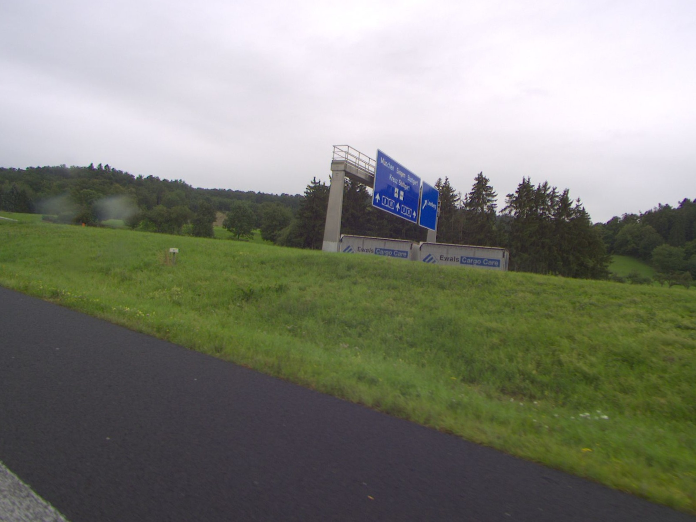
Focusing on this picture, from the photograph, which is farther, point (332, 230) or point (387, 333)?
point (332, 230)

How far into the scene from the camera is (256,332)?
27.4 feet

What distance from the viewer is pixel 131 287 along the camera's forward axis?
1378 cm

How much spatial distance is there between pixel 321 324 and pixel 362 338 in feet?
3.95

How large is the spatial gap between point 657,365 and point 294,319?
725cm

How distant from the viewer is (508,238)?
256 ft

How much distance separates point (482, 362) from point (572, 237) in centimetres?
7722

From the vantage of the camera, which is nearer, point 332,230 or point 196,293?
point 196,293

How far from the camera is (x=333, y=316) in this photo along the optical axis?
10.2m

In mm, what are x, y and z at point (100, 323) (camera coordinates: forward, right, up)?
(7775, -4316, -1056)

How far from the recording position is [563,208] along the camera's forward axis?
74622 mm

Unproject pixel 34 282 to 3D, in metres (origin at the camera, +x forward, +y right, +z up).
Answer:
(11.55, -8.04, -0.53)

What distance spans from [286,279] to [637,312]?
9786 mm

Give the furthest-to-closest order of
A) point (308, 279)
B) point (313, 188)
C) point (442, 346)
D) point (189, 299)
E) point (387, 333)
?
1. point (313, 188)
2. point (308, 279)
3. point (189, 299)
4. point (387, 333)
5. point (442, 346)

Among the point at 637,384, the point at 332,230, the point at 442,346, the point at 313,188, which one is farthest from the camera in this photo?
the point at 313,188

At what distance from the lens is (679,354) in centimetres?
739

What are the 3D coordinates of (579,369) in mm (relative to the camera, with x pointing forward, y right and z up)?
(7201, 4028, -1819)

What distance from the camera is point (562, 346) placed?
26.1ft

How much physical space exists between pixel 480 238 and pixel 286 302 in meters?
69.8

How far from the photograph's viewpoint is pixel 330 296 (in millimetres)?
11948

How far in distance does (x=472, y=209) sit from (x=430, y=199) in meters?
40.0

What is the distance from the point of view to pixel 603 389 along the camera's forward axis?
6693 millimetres

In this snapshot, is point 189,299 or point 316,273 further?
point 316,273
